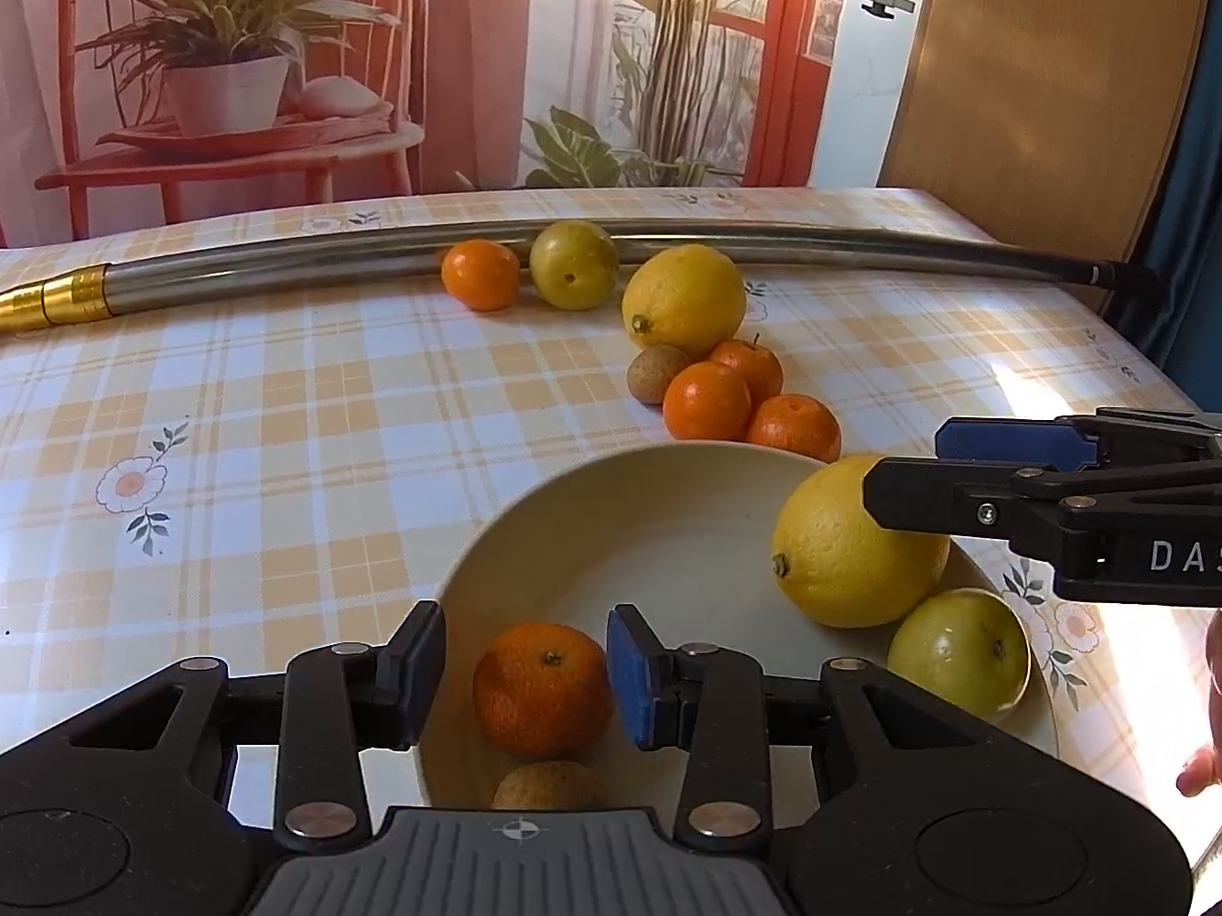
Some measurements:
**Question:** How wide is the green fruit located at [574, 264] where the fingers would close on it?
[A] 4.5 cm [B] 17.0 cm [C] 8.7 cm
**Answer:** A

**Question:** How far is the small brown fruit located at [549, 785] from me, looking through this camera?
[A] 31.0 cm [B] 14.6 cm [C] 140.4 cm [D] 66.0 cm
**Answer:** B

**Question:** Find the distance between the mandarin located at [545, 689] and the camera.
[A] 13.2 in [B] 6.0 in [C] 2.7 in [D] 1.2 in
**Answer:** B

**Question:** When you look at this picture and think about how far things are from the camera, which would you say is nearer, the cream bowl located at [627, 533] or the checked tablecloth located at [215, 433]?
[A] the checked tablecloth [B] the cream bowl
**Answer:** B

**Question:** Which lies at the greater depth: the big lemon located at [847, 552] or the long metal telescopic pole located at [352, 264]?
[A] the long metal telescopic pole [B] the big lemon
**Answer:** A

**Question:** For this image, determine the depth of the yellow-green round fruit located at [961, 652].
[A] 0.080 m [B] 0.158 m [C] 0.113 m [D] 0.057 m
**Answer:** B

